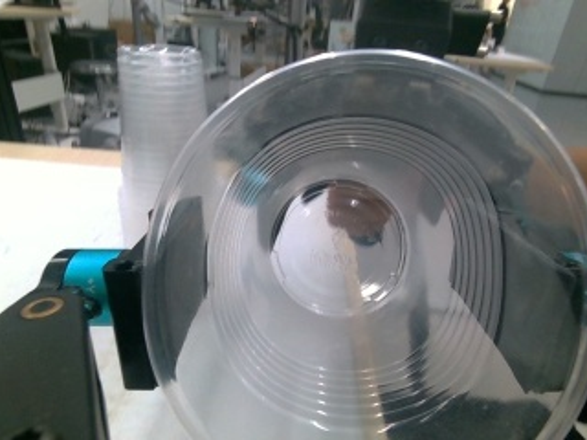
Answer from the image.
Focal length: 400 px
Does point (263, 314) fall at a range of less than 20 cm from the camera?
Options: No | Yes
Answer:
Yes
Let me check the distance from point (55, 70) to point (252, 312).
Options: 305.0 cm | 532.1 cm
Answer:
305.0 cm
How far back from the lens is point (578, 307)?
Options: 21.6 cm | 4.8 cm | 8.0 cm | 13.1 cm
Answer:
8.0 cm
Any idea how far point (263, 314) is from point (578, 307)?
Options: 1.6 cm | 4.8 cm | 2.7 cm | 8.4 cm
Answer:
8.4 cm
Estimate, in the real 3D scene, the distance from point (70, 33) to point (584, 376).
Options: 113.6 cm | 197.2 cm | 342.1 cm
Answer:
342.1 cm
Which has the lower depth value, point (55, 70) or point (584, 376)?
Options: point (55, 70) | point (584, 376)
Answer:
point (584, 376)
Depth to point (567, 65), please.
Options: 711.4 cm | 304.0 cm | 1088.4 cm | 465.0 cm
Answer:
465.0 cm
distance camera point (252, 312)
Options: 23.7 cm | 12.6 cm | 6.7 cm
Answer:
12.6 cm
